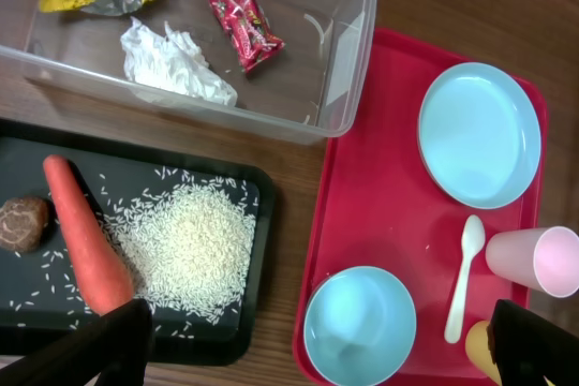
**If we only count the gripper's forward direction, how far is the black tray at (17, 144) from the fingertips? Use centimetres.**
About 22.9 cm.

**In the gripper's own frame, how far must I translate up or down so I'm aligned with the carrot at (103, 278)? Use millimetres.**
Down by 121 mm.

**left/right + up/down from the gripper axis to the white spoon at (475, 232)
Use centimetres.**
Right by 19.0 cm; down by 16.3 cm.

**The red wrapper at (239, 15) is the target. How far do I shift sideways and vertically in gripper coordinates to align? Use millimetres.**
Left by 86 mm; up by 81 mm.

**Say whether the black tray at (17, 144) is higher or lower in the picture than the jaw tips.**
Higher.

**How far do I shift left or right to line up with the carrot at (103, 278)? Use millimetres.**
Left by 187 mm.

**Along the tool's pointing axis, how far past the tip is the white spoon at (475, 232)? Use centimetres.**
About 30.1 cm.

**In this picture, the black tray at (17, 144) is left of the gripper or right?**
Left.

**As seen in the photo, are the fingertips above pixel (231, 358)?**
Yes.

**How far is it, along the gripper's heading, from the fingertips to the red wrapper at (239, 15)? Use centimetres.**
About 32.3 cm.

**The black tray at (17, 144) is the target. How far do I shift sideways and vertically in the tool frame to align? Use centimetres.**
Left by 27.8 cm; down by 2.4 cm.

